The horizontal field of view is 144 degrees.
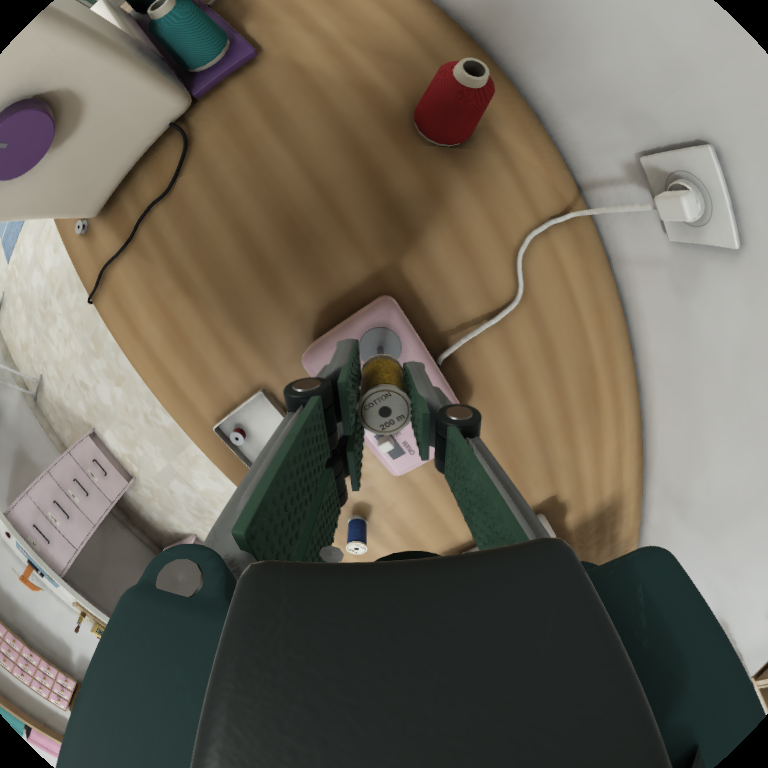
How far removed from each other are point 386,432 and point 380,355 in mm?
59

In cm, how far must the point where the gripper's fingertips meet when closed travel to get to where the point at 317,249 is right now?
20.0

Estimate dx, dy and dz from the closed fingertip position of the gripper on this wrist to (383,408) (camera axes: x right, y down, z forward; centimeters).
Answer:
(0.0, 0.5, -1.1)

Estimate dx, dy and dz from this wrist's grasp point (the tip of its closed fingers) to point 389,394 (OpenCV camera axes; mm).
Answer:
(3, -2, -14)

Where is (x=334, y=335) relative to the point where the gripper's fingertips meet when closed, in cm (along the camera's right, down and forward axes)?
(-4.6, -5.3, 10.2)

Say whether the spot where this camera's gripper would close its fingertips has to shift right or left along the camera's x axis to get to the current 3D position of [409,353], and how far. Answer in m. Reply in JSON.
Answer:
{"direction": "right", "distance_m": 0.024}

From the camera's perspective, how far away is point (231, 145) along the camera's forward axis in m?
0.235

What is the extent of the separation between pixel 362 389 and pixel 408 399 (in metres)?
0.029

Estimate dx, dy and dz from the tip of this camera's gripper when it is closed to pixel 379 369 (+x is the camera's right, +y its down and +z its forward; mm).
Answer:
(-3, -17, 10)

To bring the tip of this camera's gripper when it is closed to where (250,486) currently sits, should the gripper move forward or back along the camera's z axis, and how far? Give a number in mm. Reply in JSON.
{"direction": "back", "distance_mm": 110}

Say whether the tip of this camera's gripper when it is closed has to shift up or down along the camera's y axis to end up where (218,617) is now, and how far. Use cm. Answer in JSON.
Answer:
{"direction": "down", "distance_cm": 2.7}

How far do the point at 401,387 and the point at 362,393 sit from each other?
0.86 inches

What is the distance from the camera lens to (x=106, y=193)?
211mm

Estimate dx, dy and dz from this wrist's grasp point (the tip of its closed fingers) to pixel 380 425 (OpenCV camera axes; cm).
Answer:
(-0.2, 1.5, -0.6)

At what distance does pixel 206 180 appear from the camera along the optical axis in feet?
0.815

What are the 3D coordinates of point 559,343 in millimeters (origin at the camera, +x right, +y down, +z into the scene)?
(222, -51, 340)

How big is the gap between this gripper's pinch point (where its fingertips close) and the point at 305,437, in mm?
87

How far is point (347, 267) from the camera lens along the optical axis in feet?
0.985

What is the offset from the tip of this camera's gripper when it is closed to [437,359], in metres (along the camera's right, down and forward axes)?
(0.056, -0.034, 0.139)

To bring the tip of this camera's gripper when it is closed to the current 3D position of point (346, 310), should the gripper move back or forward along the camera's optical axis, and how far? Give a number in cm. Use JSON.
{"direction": "forward", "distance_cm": 14.3}
